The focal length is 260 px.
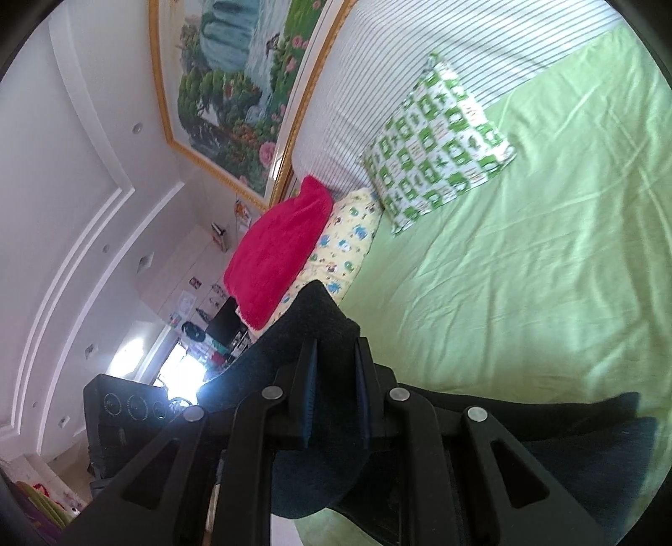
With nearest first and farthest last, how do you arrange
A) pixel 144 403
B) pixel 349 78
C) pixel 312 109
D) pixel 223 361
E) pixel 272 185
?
pixel 144 403 → pixel 349 78 → pixel 312 109 → pixel 272 185 → pixel 223 361

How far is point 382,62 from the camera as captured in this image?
363 mm

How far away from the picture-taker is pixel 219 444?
6.3 centimetres

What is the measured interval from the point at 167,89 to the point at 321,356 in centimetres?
171.8

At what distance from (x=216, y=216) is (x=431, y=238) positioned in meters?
2.362

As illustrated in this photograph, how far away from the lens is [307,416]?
7.6 centimetres

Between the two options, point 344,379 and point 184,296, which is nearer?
point 344,379

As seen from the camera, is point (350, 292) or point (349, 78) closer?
point (349, 78)

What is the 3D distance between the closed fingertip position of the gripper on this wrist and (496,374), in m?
0.157

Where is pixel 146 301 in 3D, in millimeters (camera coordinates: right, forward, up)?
(-2176, 2414, -283)

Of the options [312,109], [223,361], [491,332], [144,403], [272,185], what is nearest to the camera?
[144,403]

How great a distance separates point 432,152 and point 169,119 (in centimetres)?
170.8

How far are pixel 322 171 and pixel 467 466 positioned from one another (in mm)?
776

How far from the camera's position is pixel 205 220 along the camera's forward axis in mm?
2548

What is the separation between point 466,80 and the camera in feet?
1.019

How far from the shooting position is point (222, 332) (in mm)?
2598

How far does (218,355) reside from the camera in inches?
101.09

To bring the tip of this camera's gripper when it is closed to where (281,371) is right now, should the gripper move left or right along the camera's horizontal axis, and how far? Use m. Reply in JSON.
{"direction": "left", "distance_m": 0.022}

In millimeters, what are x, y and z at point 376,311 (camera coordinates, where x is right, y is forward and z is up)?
(78, 472, -63)

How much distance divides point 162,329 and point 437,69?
4.643m

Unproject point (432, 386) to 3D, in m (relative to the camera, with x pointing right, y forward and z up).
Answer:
(0.103, 0.240, -0.115)

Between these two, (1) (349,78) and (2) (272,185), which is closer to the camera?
(1) (349,78)

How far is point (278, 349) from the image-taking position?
0.140 meters

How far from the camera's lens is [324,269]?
67.6 centimetres

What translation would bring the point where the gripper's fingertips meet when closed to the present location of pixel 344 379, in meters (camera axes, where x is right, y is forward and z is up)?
(0.004, -0.012, -0.012)

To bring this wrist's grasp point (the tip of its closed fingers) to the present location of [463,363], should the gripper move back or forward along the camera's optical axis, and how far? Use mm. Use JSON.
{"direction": "forward", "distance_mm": 95}

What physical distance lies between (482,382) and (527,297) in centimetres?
9.0
